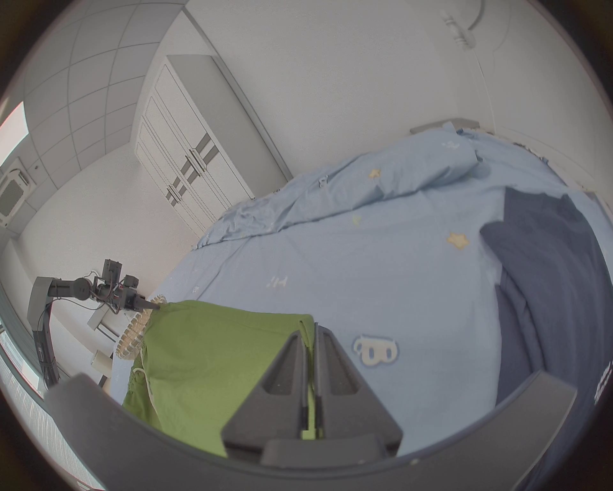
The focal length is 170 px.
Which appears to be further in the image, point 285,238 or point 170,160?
point 170,160

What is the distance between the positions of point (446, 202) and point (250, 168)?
1.354 meters

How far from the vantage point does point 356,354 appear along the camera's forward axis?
0.537ft

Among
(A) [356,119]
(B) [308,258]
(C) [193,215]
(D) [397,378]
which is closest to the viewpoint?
(D) [397,378]

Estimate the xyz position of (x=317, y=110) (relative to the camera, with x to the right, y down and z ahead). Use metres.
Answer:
(0.093, -1.072, 1.087)

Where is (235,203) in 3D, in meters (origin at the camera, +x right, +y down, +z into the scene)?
(-0.643, -0.387, 1.420)

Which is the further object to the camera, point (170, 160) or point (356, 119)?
point (170, 160)

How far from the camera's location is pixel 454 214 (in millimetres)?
230

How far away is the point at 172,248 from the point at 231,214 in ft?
6.908

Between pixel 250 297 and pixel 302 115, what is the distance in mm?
1440

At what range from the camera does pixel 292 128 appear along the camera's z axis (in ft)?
4.133

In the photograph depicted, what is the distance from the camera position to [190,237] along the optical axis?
2.194 m

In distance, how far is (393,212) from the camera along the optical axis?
1.073 feet

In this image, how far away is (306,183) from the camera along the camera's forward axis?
1.960ft

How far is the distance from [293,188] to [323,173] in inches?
5.72

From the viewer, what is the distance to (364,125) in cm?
104.1

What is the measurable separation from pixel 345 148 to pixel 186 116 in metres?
1.327

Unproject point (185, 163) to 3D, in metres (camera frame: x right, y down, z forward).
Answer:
(-1.147, -0.785, 1.274)

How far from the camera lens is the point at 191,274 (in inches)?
27.53

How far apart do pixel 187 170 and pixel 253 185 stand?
30.43 inches

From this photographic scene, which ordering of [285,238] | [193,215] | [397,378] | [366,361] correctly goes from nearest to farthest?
[397,378] < [366,361] < [285,238] < [193,215]

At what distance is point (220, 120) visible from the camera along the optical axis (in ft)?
3.376

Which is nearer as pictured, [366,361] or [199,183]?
[366,361]
